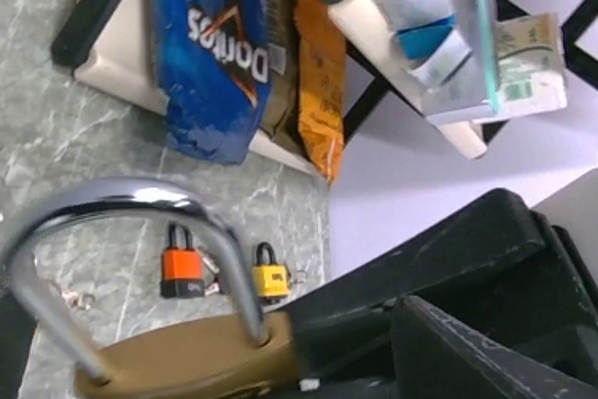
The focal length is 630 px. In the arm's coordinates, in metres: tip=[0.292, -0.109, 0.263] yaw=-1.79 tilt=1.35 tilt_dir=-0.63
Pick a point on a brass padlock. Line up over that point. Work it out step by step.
Brass padlock: pixel (201, 361)
Going straight down, the gripper lands: left of the image
Gap right in the image ≈ 0.024 m
Gap up in the image ≈ -0.013 m
Image right, in the arm's axes = (cos(yaw), sin(yaw)) = (cos(-1.79), sin(-1.79)) = (-0.217, -0.976)
Image up, in the arm's axes = (-sin(yaw), cos(yaw)) = (0.976, -0.217)
Move = gap right · image right + gap up · image up = 0.024 · (-0.217, -0.976) + (-0.013) · (0.976, -0.217) = (-0.018, -0.021) m
Goal = tip + move = (0.292, -0.109) + (-0.018, -0.021) = (0.274, -0.130) m
Distance to move = √((-0.018)² + (-0.021)²) = 0.028 m
Lined up to begin with (within 0.02 m)? 0.028 ≥ 0.02, so no
